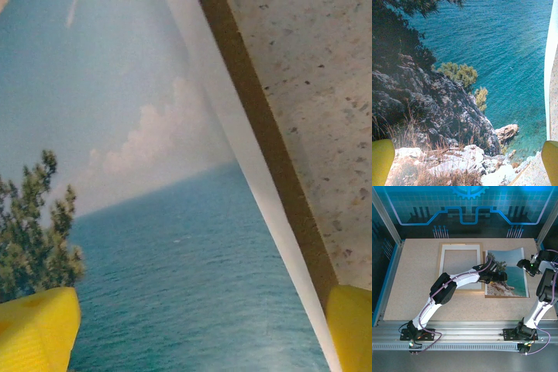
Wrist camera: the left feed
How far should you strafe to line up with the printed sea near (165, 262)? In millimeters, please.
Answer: 18 mm to the left
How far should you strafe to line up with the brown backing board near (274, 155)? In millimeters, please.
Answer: 29 mm to the right
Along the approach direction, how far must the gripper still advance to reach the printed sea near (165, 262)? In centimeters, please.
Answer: 5.2 cm
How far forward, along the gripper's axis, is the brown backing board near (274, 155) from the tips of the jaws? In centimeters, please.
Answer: 4.7 cm
